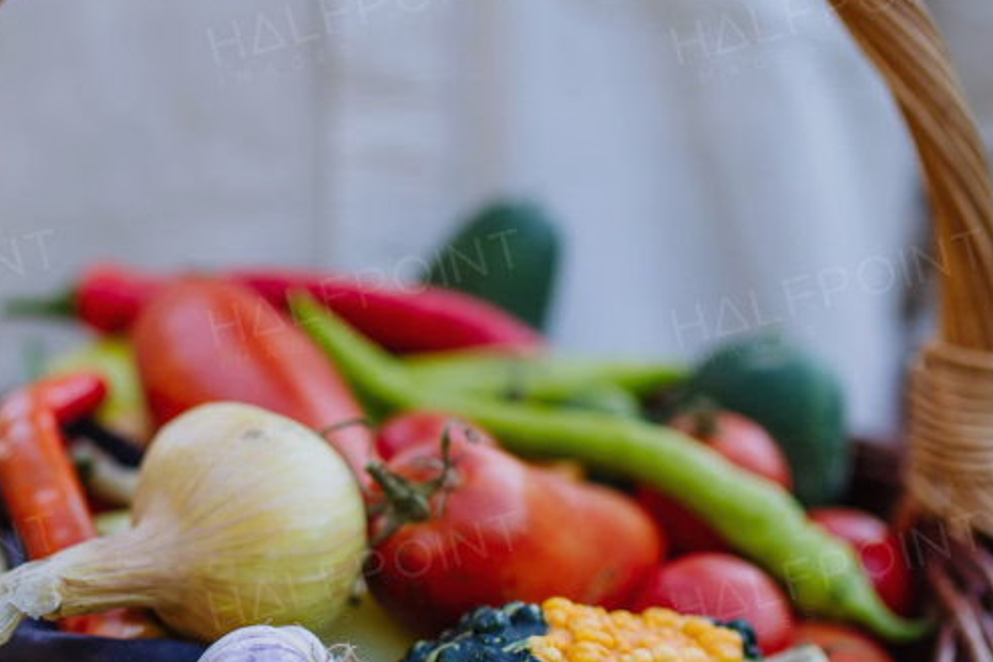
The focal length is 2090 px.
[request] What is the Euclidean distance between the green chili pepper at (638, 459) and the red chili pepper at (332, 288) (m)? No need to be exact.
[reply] 0.11 meters
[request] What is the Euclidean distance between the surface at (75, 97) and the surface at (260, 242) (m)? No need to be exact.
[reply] 0.08 meters
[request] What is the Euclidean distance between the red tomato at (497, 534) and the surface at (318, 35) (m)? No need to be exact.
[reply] 0.21 meters
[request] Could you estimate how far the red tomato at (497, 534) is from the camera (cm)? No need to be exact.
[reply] 55 centimeters
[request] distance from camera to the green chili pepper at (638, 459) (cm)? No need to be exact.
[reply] 59 centimeters
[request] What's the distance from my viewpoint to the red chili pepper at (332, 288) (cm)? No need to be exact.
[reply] 63 centimeters
